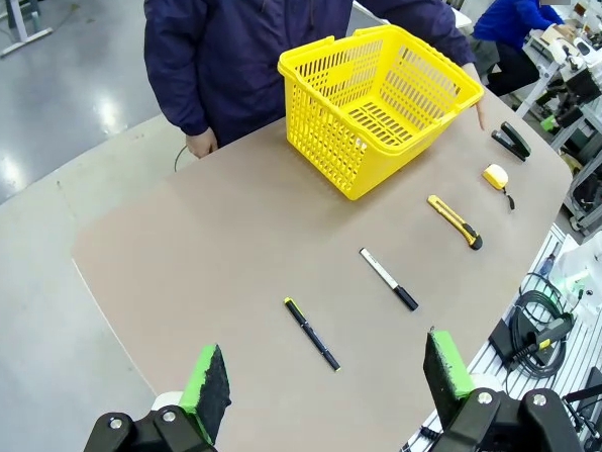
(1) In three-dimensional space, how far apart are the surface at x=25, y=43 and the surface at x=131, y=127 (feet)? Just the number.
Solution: 5.3
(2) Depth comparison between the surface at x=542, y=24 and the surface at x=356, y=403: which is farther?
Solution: surface at x=542, y=24
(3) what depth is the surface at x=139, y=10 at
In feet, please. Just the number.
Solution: 8.1
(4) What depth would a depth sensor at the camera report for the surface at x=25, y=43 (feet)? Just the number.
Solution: 6.8
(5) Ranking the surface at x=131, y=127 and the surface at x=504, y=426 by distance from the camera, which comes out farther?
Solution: surface at x=131, y=127
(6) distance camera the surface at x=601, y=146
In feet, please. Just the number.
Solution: 6.6
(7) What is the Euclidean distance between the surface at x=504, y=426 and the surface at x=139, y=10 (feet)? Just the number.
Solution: 11.0
